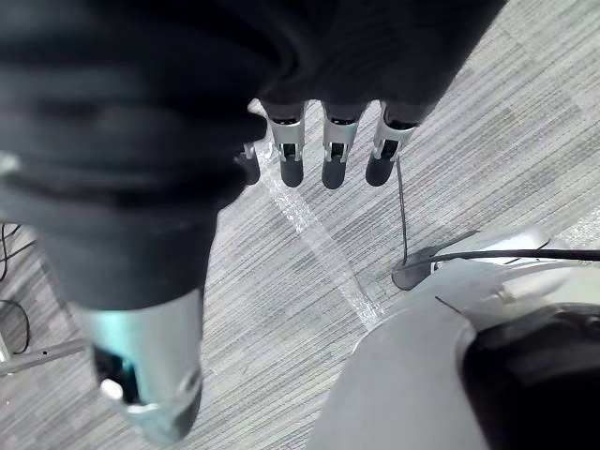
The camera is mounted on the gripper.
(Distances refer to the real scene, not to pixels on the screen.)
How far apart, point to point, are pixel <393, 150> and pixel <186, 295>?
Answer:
Roughly 125 millimeters
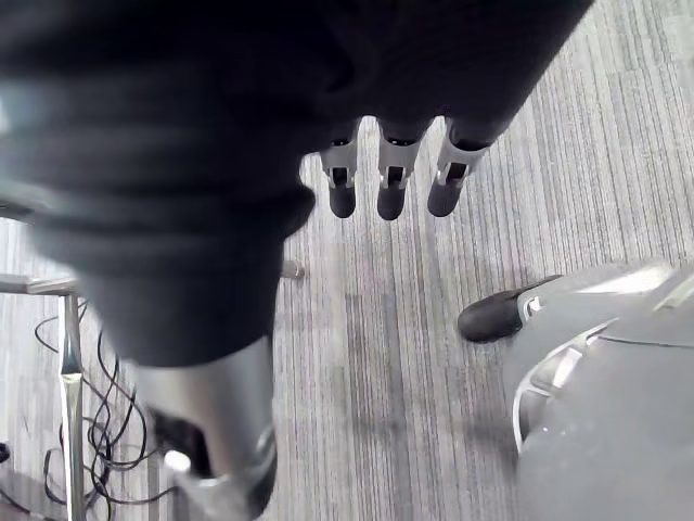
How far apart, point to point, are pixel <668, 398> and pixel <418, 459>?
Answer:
Roughly 457 millimeters
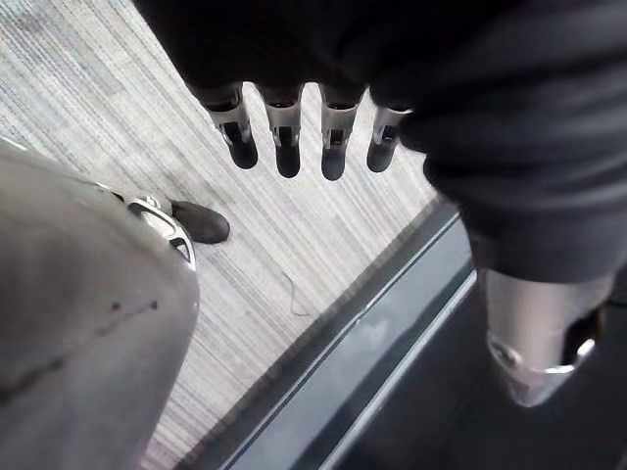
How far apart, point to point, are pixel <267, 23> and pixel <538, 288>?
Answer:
Roughly 84 millimeters
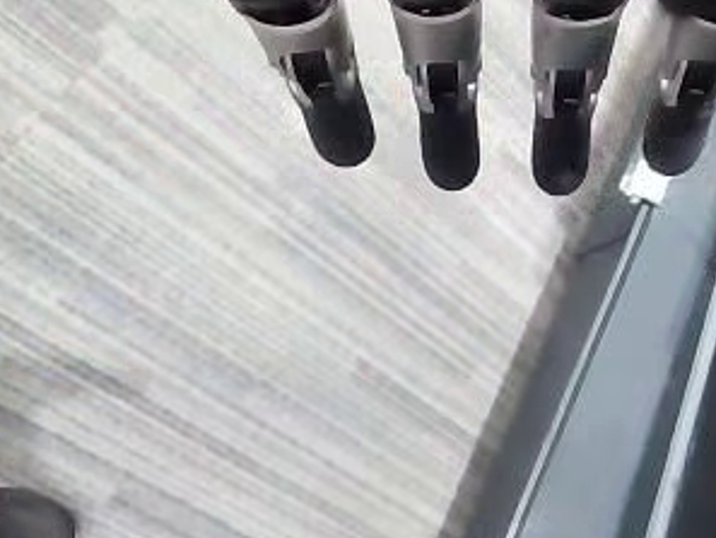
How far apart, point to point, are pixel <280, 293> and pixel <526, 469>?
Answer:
Roughly 256 millimeters
